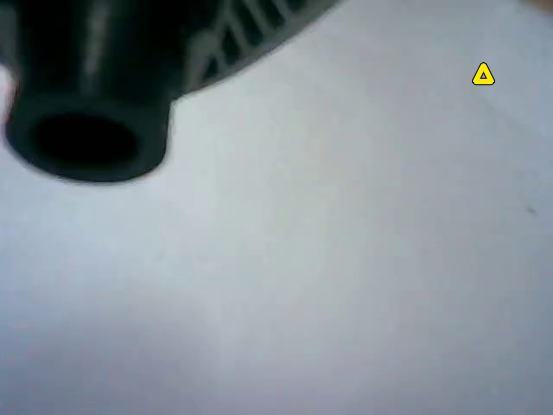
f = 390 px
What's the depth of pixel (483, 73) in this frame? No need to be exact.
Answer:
Approximately 143 millimetres
